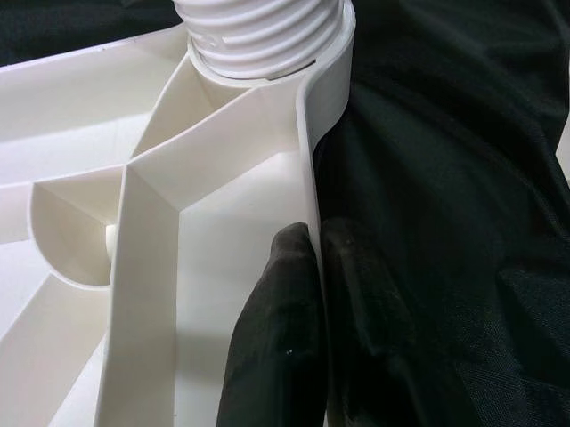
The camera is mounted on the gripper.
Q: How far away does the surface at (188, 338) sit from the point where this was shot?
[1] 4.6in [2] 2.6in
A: [1]
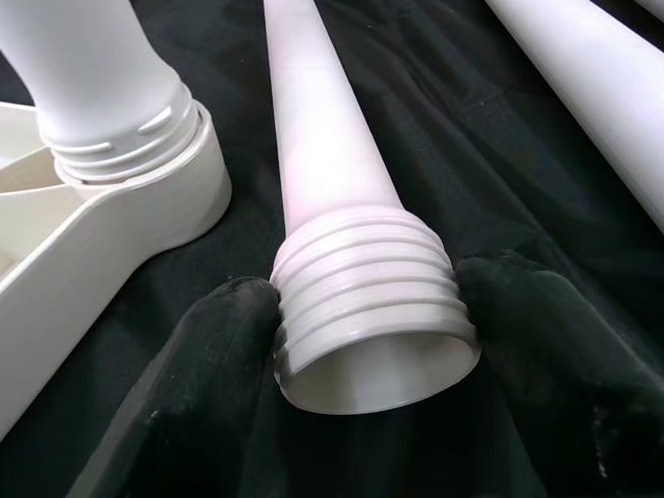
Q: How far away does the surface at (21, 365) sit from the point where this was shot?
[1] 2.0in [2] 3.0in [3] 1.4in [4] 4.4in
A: [4]
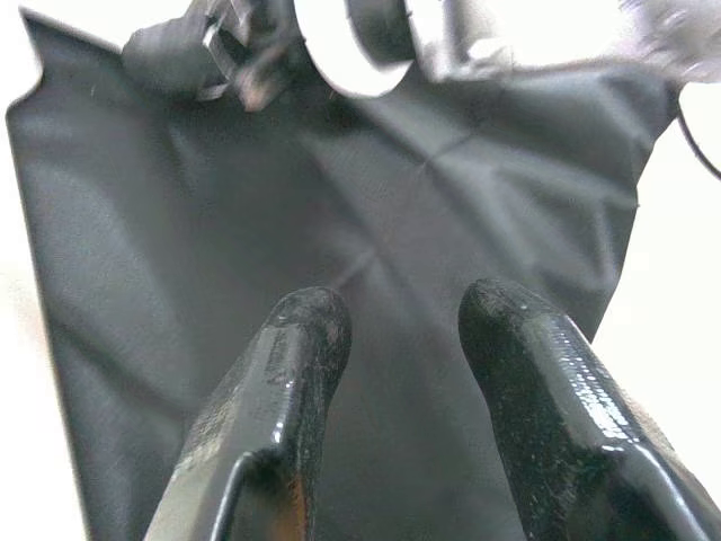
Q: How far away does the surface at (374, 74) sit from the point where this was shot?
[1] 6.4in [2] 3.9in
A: [1]
